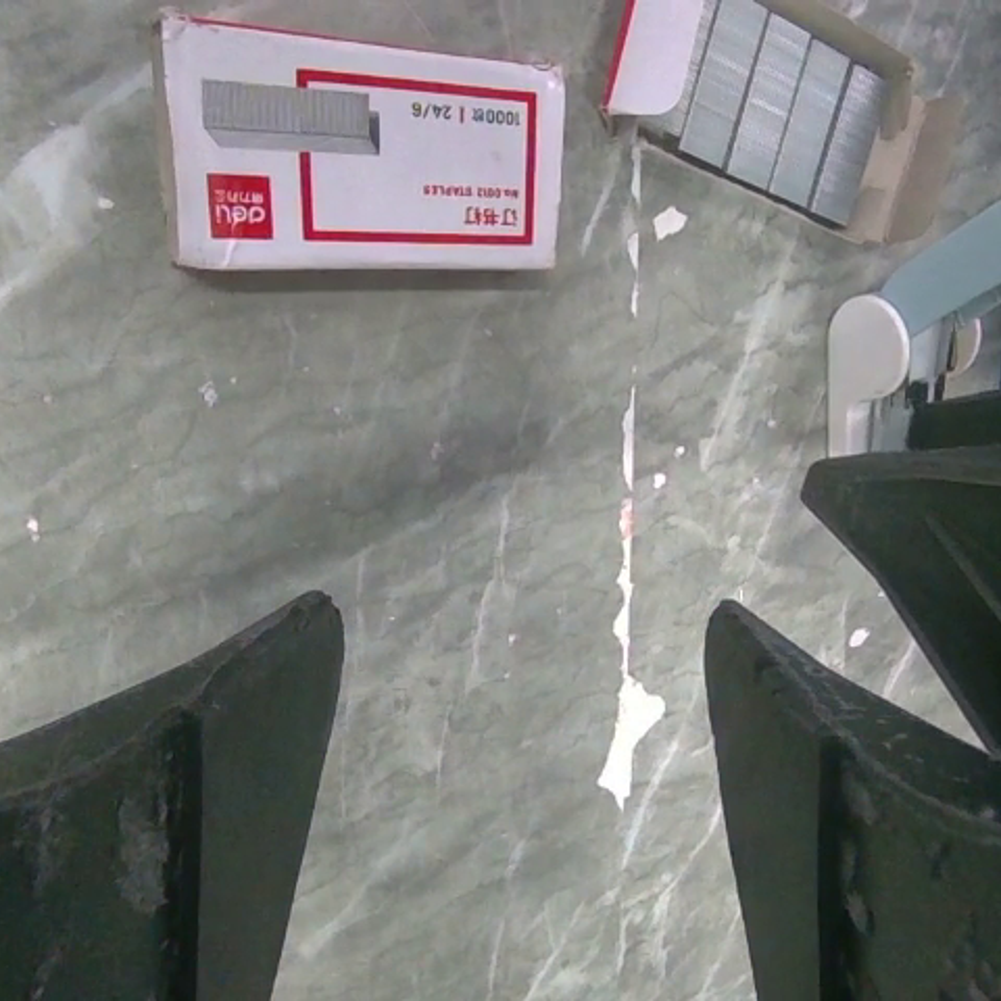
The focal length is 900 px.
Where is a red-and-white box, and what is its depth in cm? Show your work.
Pixel: (359, 155)
Opposite edges: (160, 138), (560, 160)
Apparent span = √((560 - 160)² + (160 - 138)²) = 401 px
Actual span ≈ 6.9 cm
Depth = focal length · actual span / apparent span = 900 · 6.9 / 401 = 15.5 cm
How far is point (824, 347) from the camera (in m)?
0.235
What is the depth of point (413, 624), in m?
0.201
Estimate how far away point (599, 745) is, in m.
0.237
